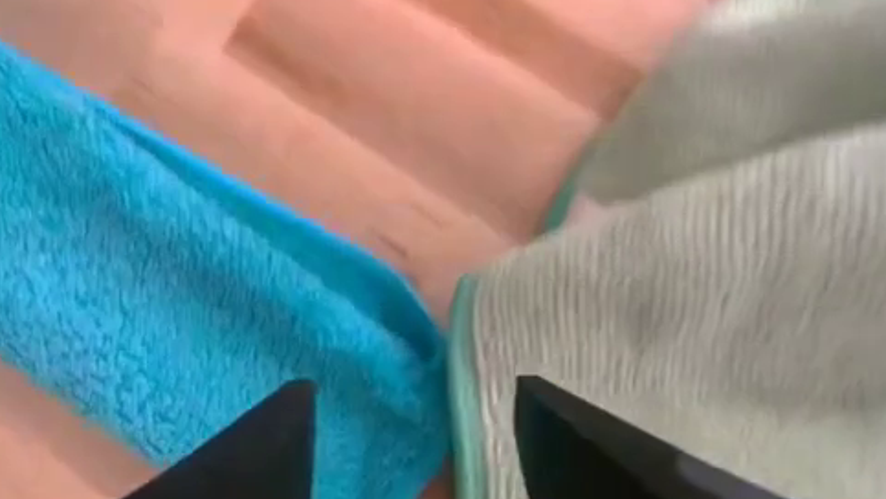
jaw alignment to the pale green towel @ 721,244: Right by 59 mm, then up by 26 mm
remaining TCP advance to the pale green towel @ 721,244: 16 mm
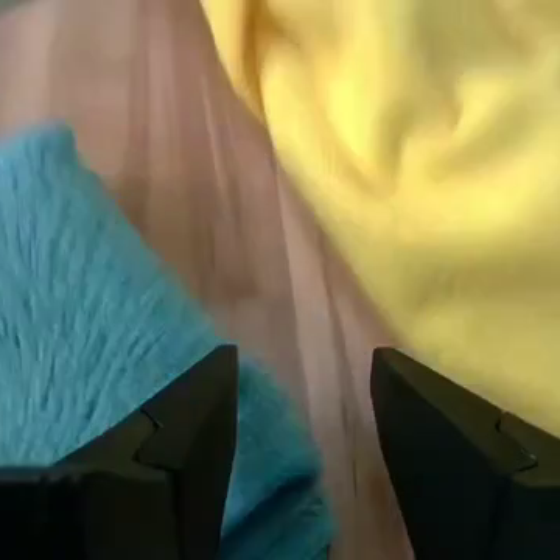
jaw alignment to the teal towel @ 0,311: Left by 78 mm, then up by 5 mm
remaining TCP advance to the teal towel @ 0,311: 20 mm
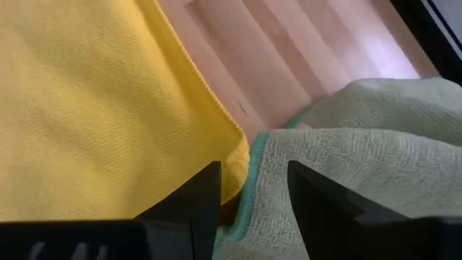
jaw alignment to the pale green towel @ 354,159: Right by 51 mm, then up by 0 mm
remaining TCP advance to the pale green towel @ 354,159: 11 mm
